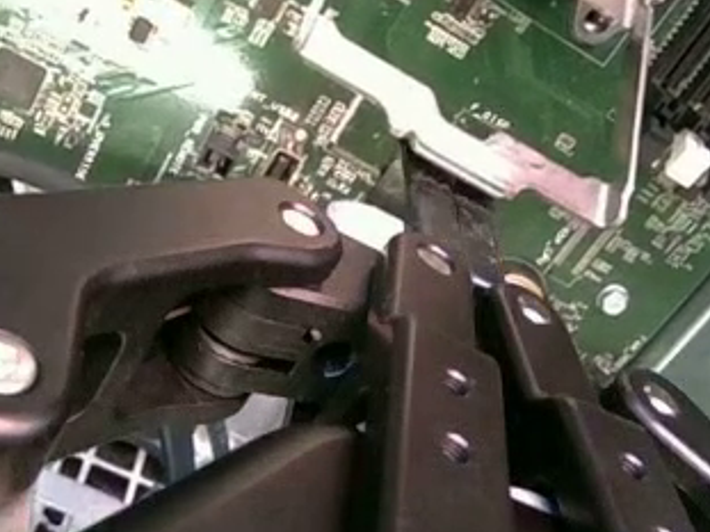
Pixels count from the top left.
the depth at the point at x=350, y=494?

0.080 m.

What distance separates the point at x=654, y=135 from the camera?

0.184 m.

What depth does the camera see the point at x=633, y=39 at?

0.192 m.

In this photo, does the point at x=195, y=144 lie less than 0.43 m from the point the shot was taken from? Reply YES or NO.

YES.

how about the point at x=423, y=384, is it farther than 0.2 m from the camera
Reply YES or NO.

NO.

